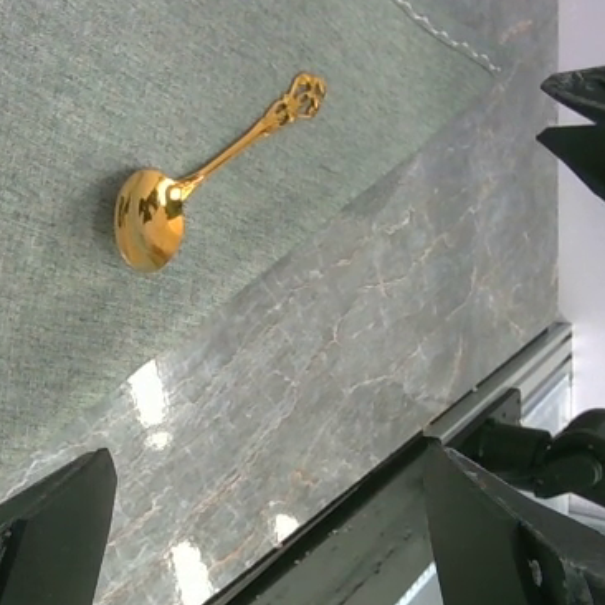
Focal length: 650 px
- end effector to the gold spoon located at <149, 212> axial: 16 centimeters.
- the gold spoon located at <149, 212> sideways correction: 5 centimeters left.
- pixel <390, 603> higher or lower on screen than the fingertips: Lower.
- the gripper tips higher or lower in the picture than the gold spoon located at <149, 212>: Lower.
